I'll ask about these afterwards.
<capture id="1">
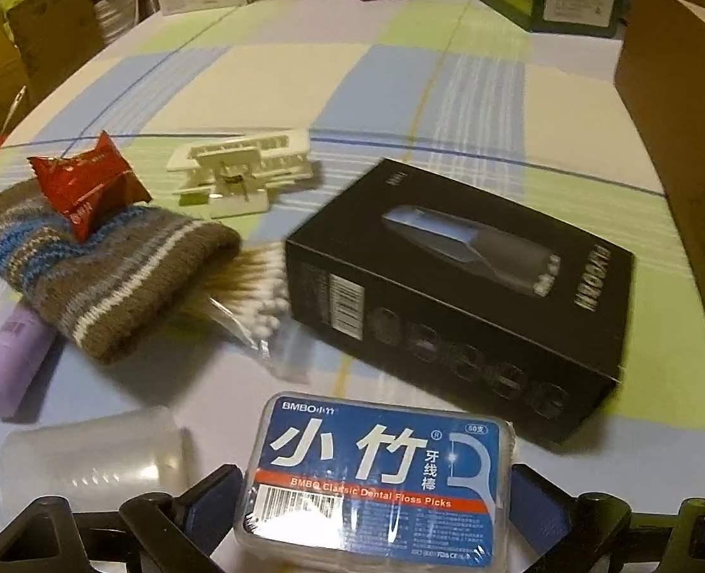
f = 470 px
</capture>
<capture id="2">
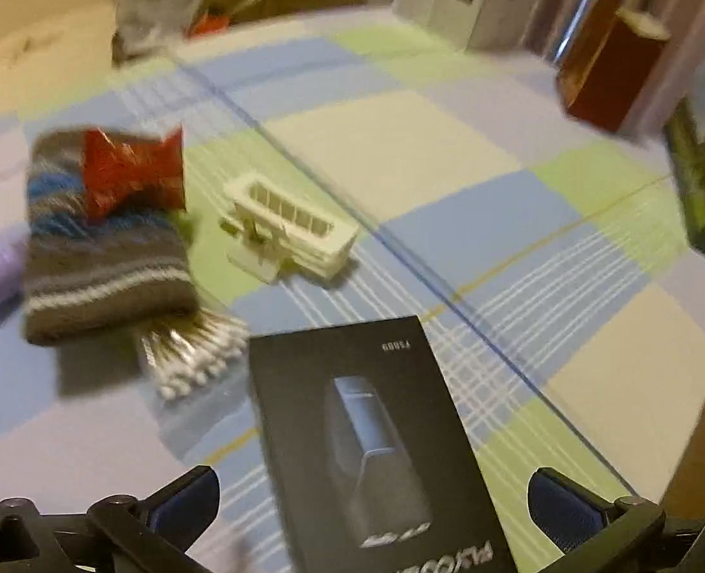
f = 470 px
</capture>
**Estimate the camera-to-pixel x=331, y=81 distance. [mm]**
Approx. 428 millimetres.

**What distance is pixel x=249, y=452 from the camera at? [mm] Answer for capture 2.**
Approx. 197 millimetres.

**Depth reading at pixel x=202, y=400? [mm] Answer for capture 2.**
Approx. 209 millimetres.

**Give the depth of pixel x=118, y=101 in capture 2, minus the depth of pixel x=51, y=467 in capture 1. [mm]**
226 millimetres.

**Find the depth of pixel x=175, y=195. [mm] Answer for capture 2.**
Approx. 253 millimetres.

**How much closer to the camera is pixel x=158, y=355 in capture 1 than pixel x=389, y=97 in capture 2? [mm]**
219 millimetres.

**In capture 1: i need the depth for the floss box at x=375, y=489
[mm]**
Approx. 117 millimetres.

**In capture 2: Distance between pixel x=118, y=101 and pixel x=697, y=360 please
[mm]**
Approx. 513 millimetres.

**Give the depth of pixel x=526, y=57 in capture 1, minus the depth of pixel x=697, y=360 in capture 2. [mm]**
120 millimetres.

